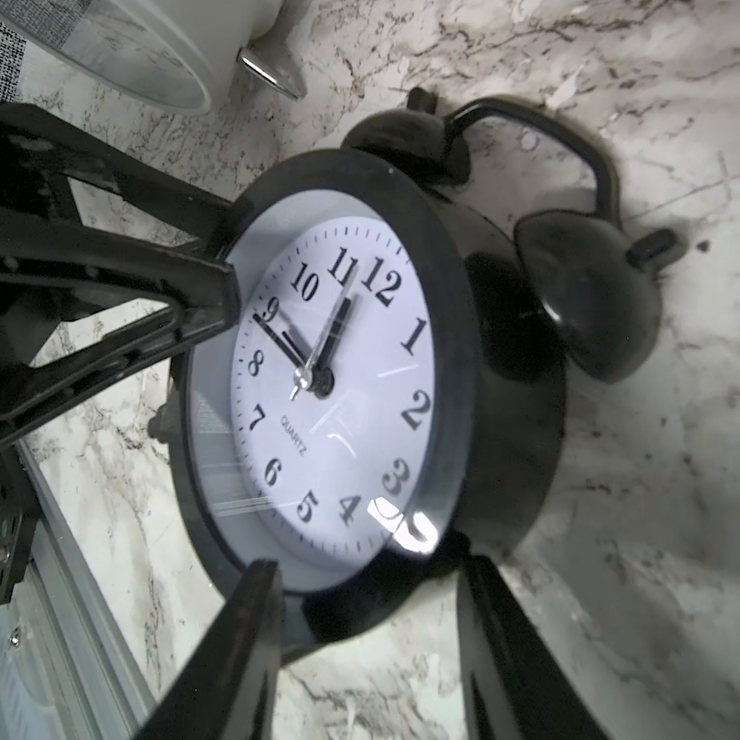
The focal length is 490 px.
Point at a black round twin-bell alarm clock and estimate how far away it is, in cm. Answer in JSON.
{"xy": [363, 423], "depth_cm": 10.9}
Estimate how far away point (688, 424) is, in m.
0.10
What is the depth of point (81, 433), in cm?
29.5
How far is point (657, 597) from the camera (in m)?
0.10
